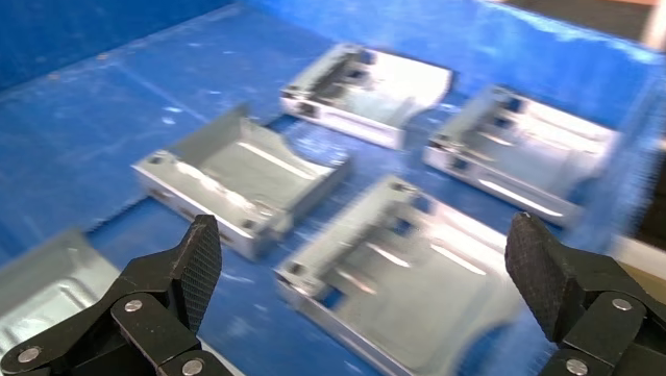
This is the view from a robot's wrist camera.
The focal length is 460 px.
<question>Estimate the camera's range to the surface at (200, 113).</question>
<answer>roughly 398 mm</answer>
<question>Give a pixel on a plate, and its distance along the optical axis in mm.</question>
<answer>(404, 273), 269 mm</answer>
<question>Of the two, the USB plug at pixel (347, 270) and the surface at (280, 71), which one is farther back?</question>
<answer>I can't tell, because I don't see any USB plug.</answer>
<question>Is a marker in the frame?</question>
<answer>no</answer>
<question>Range to the surface at (243, 173)?</question>
<answer>roughly 339 mm</answer>
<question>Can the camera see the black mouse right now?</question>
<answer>no</answer>
